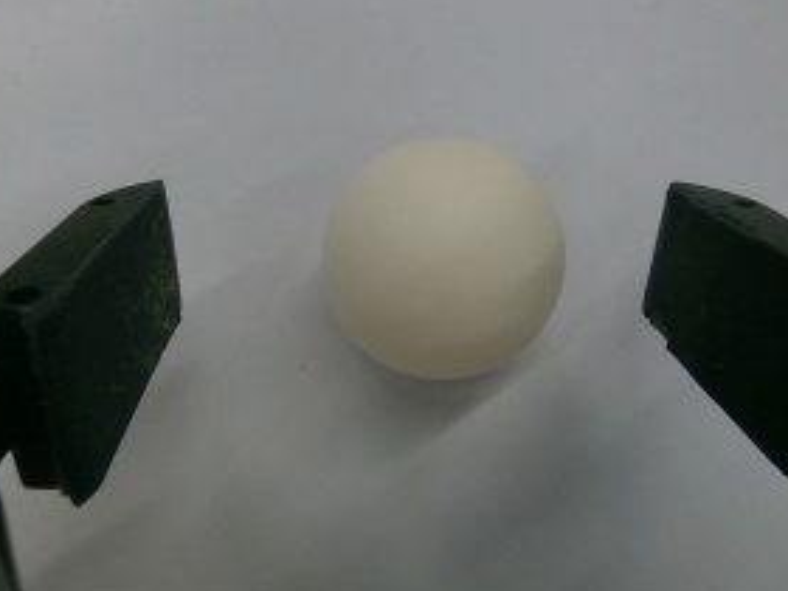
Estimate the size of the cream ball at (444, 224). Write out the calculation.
Real size ≈ 3.7 cm
Endpoints: (444, 139), (444, 378)
Size in pixels = 378 − 139 = 239 px
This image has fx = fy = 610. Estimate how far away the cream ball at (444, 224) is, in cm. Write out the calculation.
Distance from the camera = focal length × real size ÷ size in pixels = 610 × 3.7 ÷ 239 = 9.4 cm
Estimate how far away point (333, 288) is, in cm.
9.5
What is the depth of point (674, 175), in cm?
13.0
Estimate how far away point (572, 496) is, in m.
0.108
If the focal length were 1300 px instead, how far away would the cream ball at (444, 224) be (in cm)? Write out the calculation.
Distance from the camera = focal length × real size ÷ size in pixels = 1300 × 3.7 ÷ 239 = 20.1 cm
